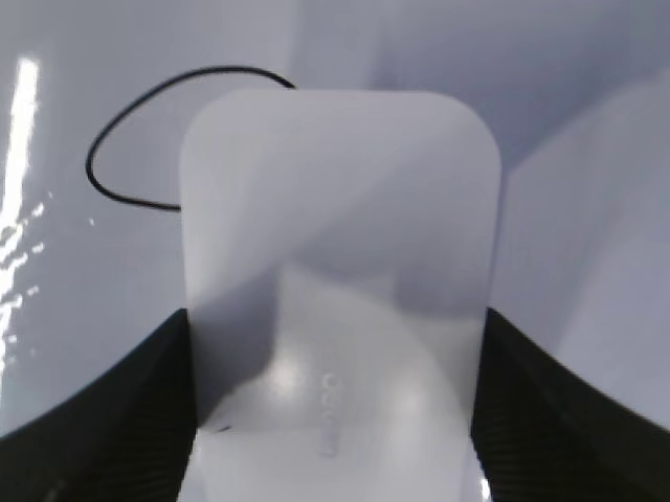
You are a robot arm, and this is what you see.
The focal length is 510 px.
Query: distance between the point at (612,146) and the point at (37,65) (inches)? No need to be exact. Digits only.
Result: 7
Query: Determine the distance from the point at (186,73) to the point at (630,419). Answer in inches. No need to be exact. Digits only.
Result: 6
Query: Where along the depth axis is the point at (632,322), counting from the camera (inches)? No need to be exact. Digits only.
Result: 7
Query: Is the point at (186,73) out past 15 in from the camera? Return a boolean.
Result: False
Query: Checking: how far is the point at (630,419) from my camera right now (inches)? No need to be exact. Digits only.
Result: 3
